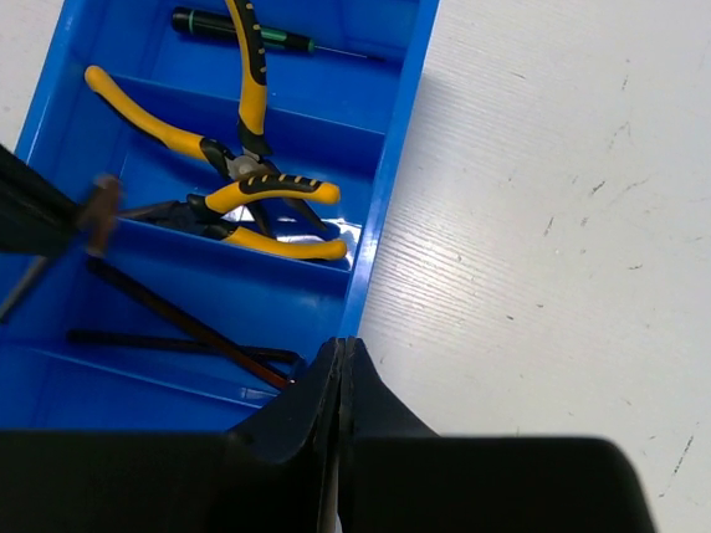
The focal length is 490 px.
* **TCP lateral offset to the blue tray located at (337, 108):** Left 16mm
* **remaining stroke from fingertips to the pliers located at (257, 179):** 146mm
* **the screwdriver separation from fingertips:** 293mm
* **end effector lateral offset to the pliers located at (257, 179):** Left 57mm
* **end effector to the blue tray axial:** 234mm
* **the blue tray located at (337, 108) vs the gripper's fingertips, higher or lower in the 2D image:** Higher
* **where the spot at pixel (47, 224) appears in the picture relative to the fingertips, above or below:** Above
